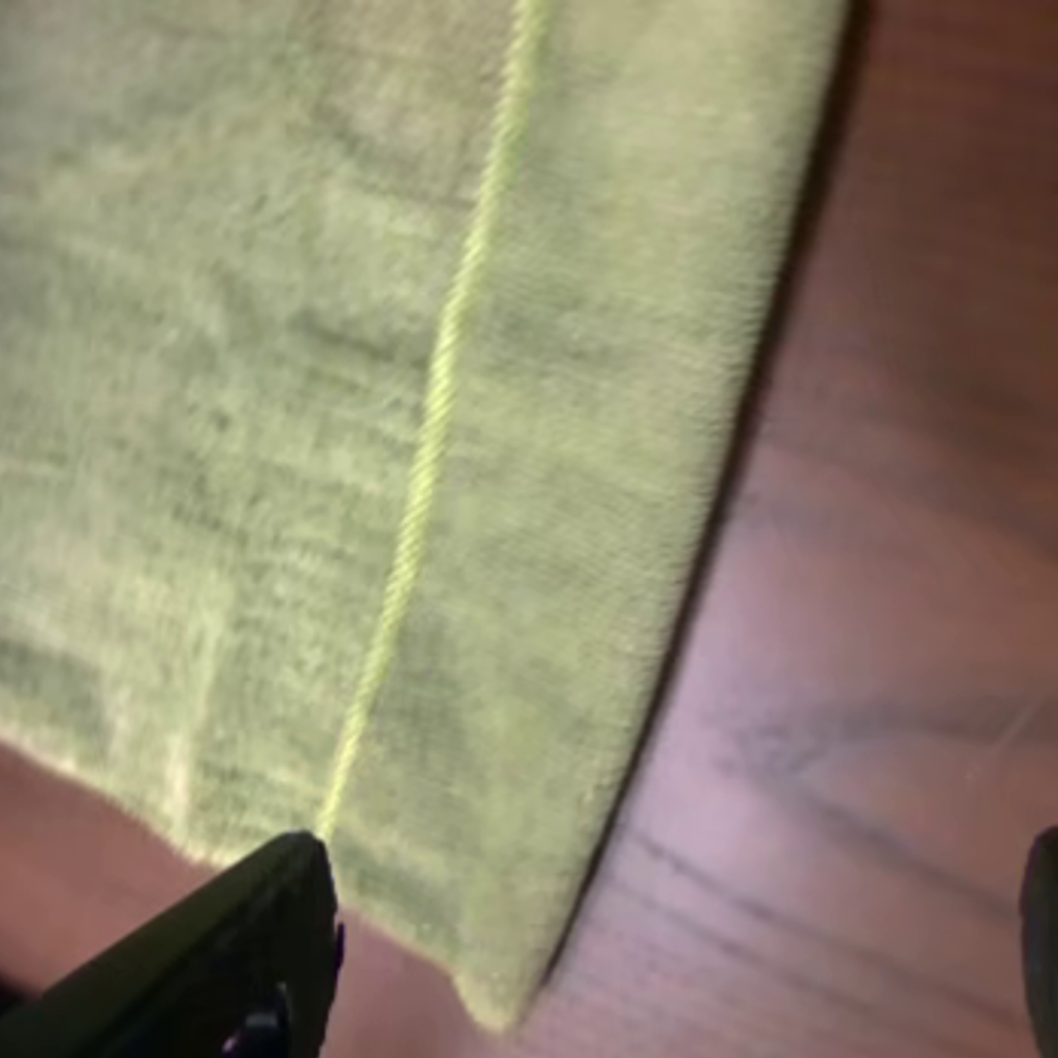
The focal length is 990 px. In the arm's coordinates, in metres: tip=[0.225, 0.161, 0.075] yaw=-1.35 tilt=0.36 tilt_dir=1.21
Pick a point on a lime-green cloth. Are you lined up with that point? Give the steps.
Lime-green cloth: at (259, 290)
Going straight down, the gripper lands at: (816, 633)
Offset right in the picture ≈ -0.113 m
Offset up in the picture ≈ 0.060 m
Picture right, in the arm's axes = (cos(yaw), sin(yaw)) = (cos(-1.35), sin(-1.35)) = (0.219, -0.976)
Picture up, in the arm's axes = (-sin(yaw), cos(yaw)) = (0.976, 0.219)
Move = offset right * picture right + offset up * picture up = -0.113 * (0.219, -0.976) + 0.060 * (0.976, 0.219) = (0.034, 0.123) m
Target = tip + move = (0.225, 0.161) + (0.034, 0.123) = (0.259, 0.284) m
Length of the move = sqrt(0.034^2 + 0.123^2) = 0.128 m
Lined up (within 0.02 m)? 0.128 >= 0.02, so no
